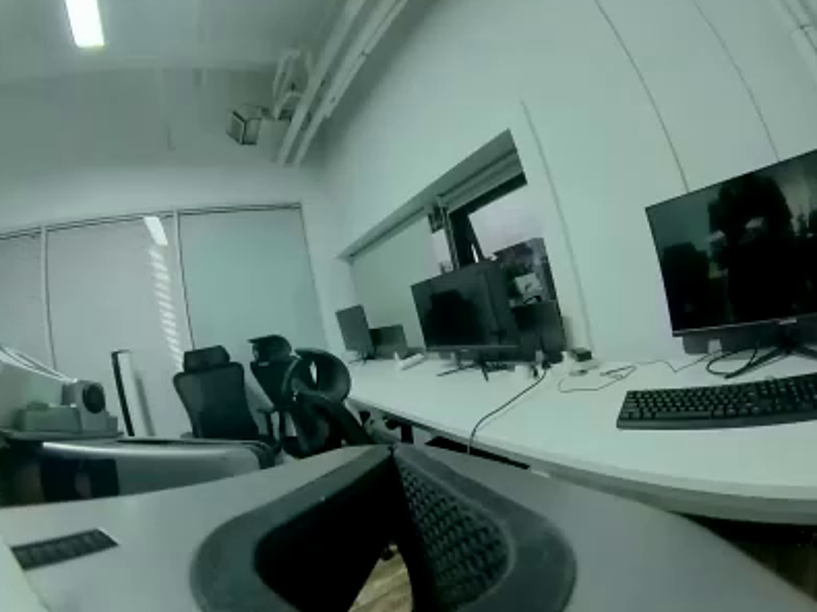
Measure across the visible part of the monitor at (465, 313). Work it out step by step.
Actual size ≈ 36.3 cm
Endpoints: (454, 270), (475, 350)
Size in pixels = √((475 - 454)² + (350 - 270)²) = 83 px
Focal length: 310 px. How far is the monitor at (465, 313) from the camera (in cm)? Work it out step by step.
Distance from the camera = focal length × actual size / size in pixels = 310 × 36.3 / 83 = 135.6 cm
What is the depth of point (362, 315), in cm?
238.5
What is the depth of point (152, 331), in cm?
228.8
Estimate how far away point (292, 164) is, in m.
3.047
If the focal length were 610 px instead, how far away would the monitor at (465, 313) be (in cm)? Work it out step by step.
Distance from the camera = focal length × actual size / size in pixels = 610 × 36.3 / 83 = 266.8 cm
